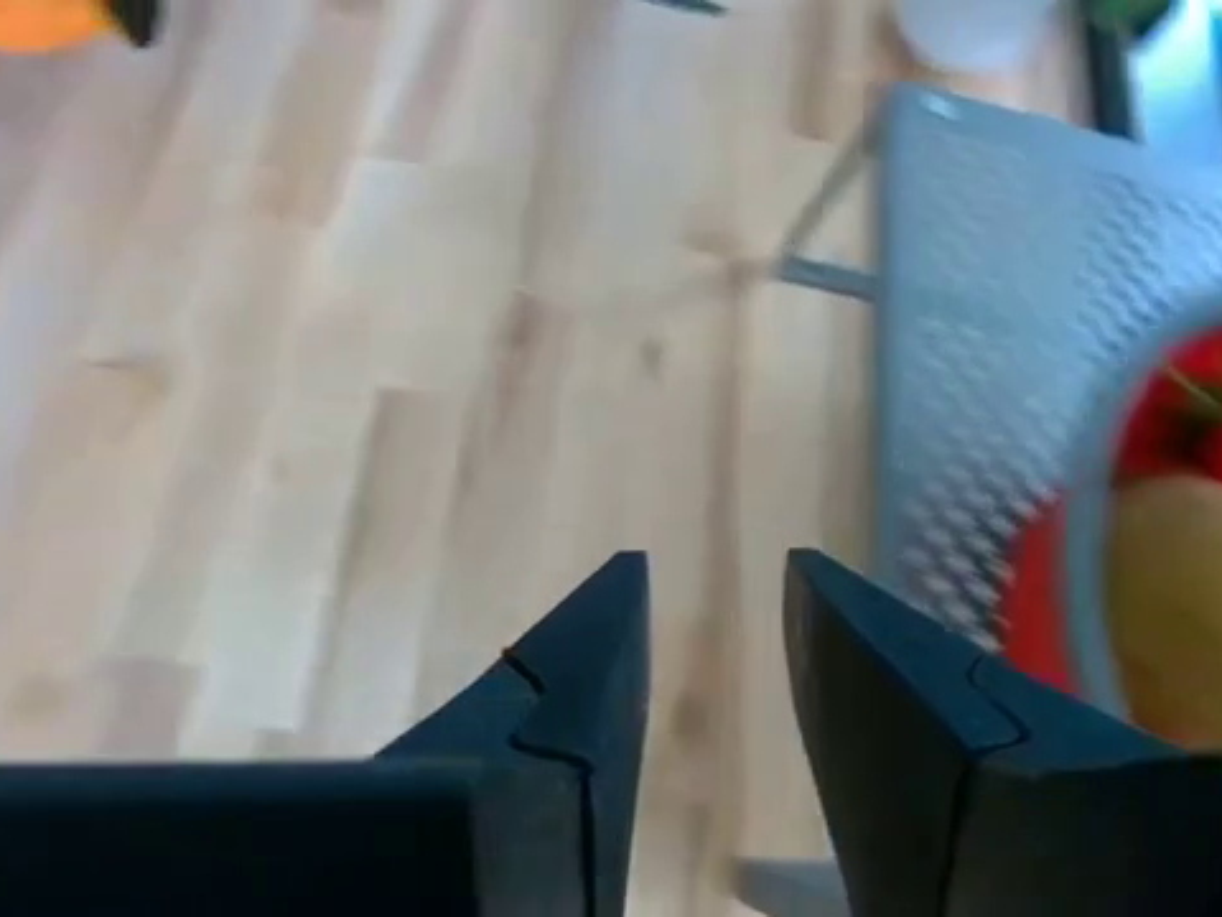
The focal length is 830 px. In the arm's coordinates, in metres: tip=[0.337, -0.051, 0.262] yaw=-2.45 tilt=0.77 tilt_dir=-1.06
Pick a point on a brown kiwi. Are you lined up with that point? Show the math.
Brown kiwi: at (1220, 625)
Spot straight below the gripper: (574, 734)
Error right in the picture ≈ 0.123 m
Error up in the picture ≈ 0.010 m
Picture right, in the arm's axes = (cos(yaw), sin(yaw)) = (cos(-2.45), sin(-2.45)) = (-0.770, -0.638)
Picture up, in the arm's axes = (-sin(yaw), cos(yaw)) = (0.638, -0.770)
Move = error right × picture right + error up × picture up = 0.123 × (-0.770, -0.638) + 0.010 × (0.638, -0.770) = (-0.088, -0.086) m
Goal = tip + move = (0.337, -0.051) + (-0.088, -0.086) = (0.249, -0.137) m
Length of the move = √((-0.088)² + (-0.086)²) = 0.123 m
Lined up (within 0.02 m)? 0.123 ≥ 0.02, so no
